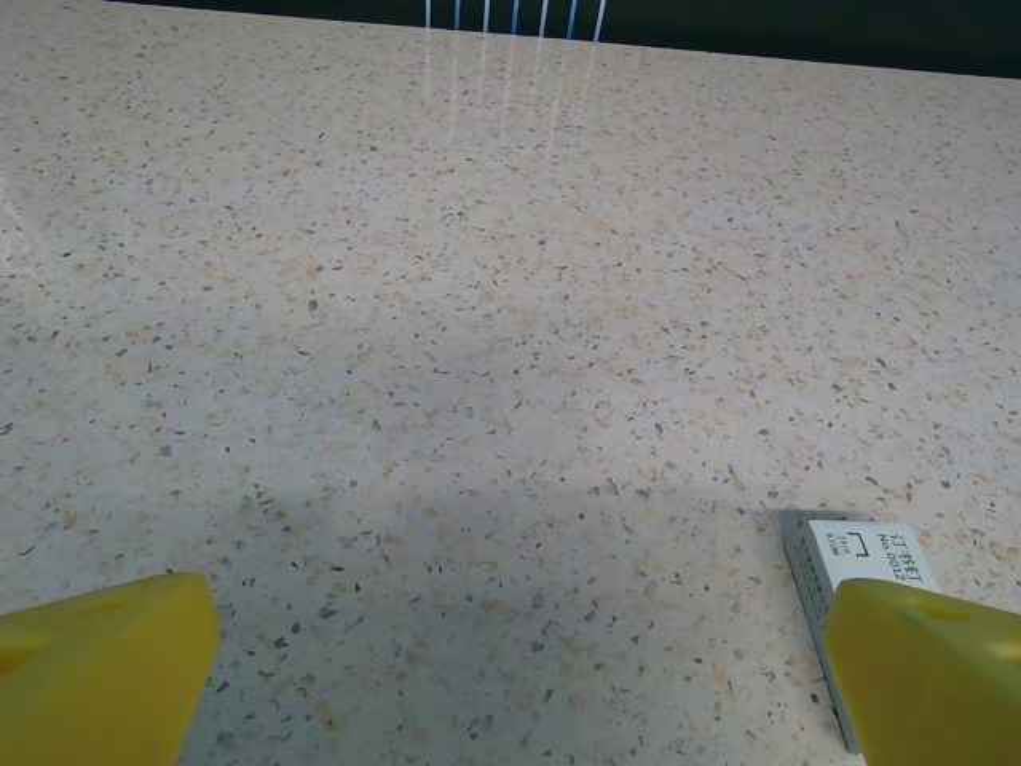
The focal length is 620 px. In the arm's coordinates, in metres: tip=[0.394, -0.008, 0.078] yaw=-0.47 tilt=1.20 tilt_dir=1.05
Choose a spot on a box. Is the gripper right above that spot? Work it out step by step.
Box: at (827, 551)
Where the gripper would land: (483, 719)
Gap right in the picture ≈ 0.089 m
Gap up in the picture ≈ 0.039 m
Picture right, in the arm's axes = (cos(yaw), sin(yaw)) = (cos(-0.47), sin(-0.47)) = (0.892, -0.453)
Picture up, in the arm's axes = (-sin(yaw), cos(yaw)) = (0.453, 0.892)
Move = gap right × picture right + gap up × picture up = 0.089 × (0.892, -0.453) + 0.039 × (0.453, 0.892) = (0.097, -0.006) m
Goal = tip + move = (0.394, -0.008) + (0.097, -0.006) = (0.491, -0.014) m
Distance to move = √(0.097² + (-0.006)²) = 0.097 m
Lined up (within 0.02 m)? 0.097 ≥ 0.02, so no
